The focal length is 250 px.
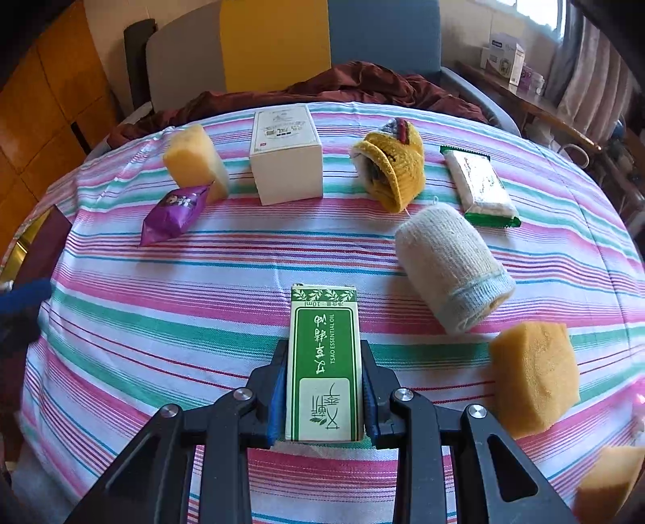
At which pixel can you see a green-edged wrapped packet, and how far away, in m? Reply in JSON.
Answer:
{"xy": [480, 186], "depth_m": 0.174}

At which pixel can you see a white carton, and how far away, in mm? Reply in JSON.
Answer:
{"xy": [286, 161], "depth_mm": 158}

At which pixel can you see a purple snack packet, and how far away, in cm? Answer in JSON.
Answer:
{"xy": [175, 214], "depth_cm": 15.0}

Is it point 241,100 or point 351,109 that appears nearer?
point 351,109

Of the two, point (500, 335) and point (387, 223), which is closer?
point (500, 335)

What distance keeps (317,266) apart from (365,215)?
0.058 m

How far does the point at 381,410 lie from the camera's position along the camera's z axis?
0.236 ft

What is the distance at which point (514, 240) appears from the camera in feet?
0.537

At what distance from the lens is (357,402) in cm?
8.6

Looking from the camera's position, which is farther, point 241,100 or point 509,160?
point 241,100

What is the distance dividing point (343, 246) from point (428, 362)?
3.64 inches

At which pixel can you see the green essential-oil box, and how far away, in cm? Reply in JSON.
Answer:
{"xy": [324, 362], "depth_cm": 9.5}

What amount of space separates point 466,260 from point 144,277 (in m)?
0.218

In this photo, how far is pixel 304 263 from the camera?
160 millimetres

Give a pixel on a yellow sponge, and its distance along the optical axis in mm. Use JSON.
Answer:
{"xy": [195, 161], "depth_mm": 155}

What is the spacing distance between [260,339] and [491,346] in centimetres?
13.0

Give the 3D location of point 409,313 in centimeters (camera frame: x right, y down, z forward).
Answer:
(5.2, 1.8, 13.9)

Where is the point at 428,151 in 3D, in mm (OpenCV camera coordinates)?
(118, -144, 227)

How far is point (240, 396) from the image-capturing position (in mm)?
76

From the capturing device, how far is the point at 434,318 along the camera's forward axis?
13.5cm

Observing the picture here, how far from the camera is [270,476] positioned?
3.72 inches

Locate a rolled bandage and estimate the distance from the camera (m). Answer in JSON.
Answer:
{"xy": [452, 266], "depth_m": 0.110}

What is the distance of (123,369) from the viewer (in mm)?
121
